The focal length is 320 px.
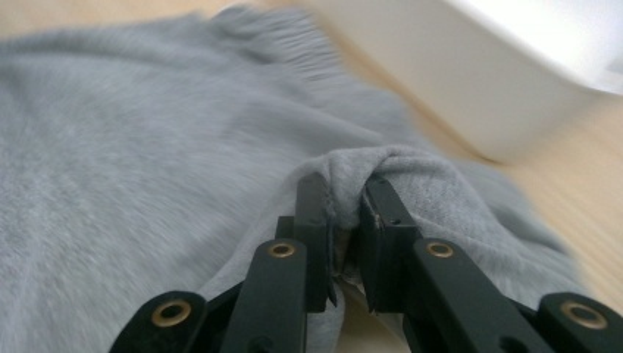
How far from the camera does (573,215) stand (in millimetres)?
261

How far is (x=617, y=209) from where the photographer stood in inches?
10.77

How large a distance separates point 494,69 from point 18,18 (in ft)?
1.143

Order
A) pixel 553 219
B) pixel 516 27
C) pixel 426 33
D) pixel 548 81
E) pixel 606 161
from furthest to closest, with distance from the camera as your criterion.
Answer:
pixel 516 27 → pixel 606 161 → pixel 553 219 → pixel 426 33 → pixel 548 81

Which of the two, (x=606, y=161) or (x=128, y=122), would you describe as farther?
(x=606, y=161)

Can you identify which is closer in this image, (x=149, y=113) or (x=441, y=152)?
(x=149, y=113)

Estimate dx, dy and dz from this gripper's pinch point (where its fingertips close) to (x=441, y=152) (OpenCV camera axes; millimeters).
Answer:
(99, -26, 150)

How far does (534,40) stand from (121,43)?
39.8cm

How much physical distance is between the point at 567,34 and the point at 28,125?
46.8cm

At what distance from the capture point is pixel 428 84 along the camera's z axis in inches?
9.95

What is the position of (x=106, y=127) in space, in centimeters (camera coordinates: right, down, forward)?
(-12.4, -3.0, 19.3)

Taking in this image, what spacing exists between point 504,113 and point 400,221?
0.193m

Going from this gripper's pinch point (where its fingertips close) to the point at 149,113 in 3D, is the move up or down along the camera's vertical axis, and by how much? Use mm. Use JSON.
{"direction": "up", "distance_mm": 46}

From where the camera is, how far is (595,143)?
30.6 cm

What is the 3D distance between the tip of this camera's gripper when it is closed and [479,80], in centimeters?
16.9

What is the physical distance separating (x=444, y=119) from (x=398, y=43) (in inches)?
2.86

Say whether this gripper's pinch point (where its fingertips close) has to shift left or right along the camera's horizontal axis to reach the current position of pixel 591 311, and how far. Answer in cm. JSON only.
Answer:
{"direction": "right", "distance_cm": 3.9}

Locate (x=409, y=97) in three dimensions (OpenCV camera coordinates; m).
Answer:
(0.086, -0.069, 0.279)

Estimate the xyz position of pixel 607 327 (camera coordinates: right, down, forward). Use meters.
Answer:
(0.048, 0.024, 0.051)

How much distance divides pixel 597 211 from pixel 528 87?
5.95 inches

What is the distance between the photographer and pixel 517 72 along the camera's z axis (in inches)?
7.79

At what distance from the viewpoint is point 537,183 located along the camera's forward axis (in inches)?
10.57

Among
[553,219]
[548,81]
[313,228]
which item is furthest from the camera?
[553,219]

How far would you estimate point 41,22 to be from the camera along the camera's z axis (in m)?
0.246

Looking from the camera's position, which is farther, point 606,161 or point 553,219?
point 606,161

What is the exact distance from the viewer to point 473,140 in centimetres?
25.6

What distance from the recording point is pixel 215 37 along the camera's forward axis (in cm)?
24.3
